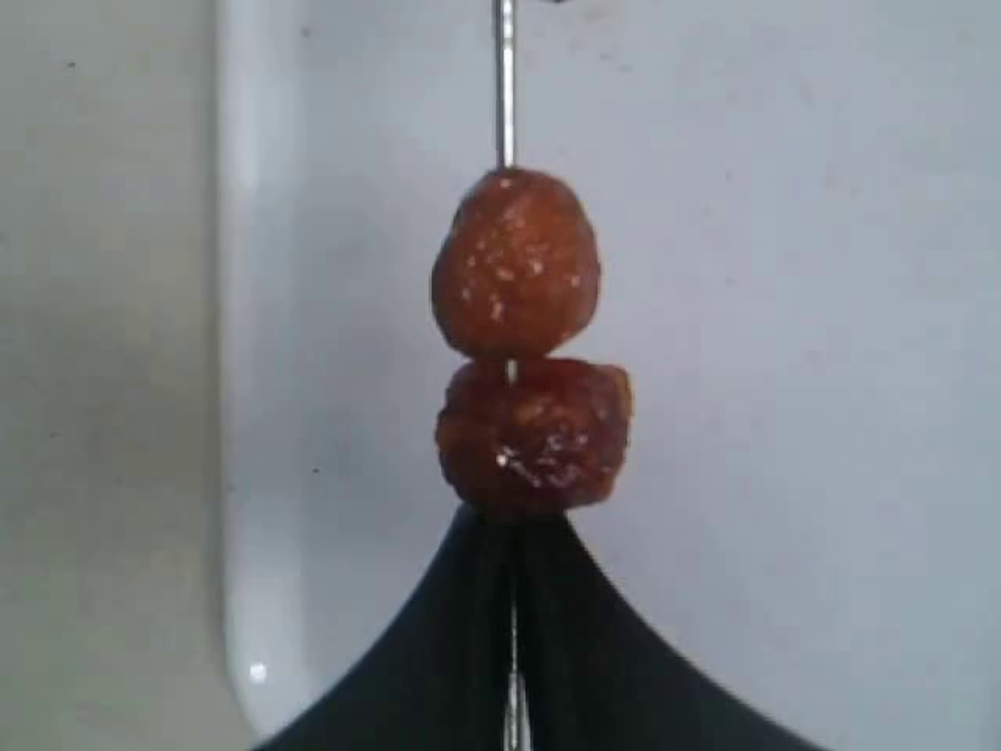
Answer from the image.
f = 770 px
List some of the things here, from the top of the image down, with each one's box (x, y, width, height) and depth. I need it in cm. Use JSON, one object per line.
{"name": "white tray", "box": [221, 0, 780, 751], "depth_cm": 13.1}
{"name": "brown glazed meatball", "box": [430, 169, 171, 189], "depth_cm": 9.8}
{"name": "brown glazed meatball", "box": [436, 360, 196, 161], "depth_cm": 9.9}

